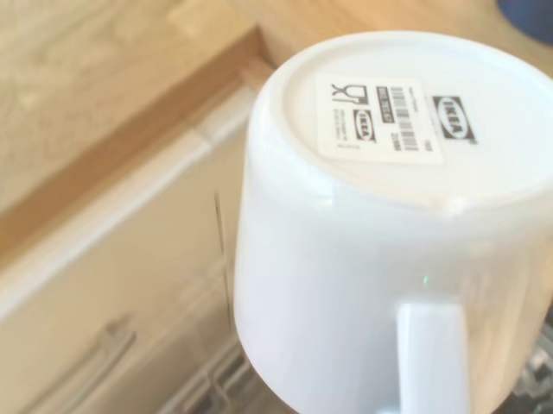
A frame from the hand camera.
Prompt: What's the distance from my viewpoint to point [204, 182]?
Response: 33.9 centimetres

Prompt: Find the distance between point [26, 241] and the camera.
Response: 29.4 centimetres

Prompt: Which one is less deep in the scene, point [66, 257] or point [260, 65]?
Response: point [66, 257]

Prompt: Camera-to-point [171, 78] range?
Response: 31.0 centimetres

Prompt: What depth does the camera see point [159, 137] at?
Response: 31.4 centimetres

Prompt: How far does point [26, 241] sit from point [204, 182]?
Response: 10.9 centimetres

Prompt: what depth is point [185, 172] at
Response: 32.0 centimetres

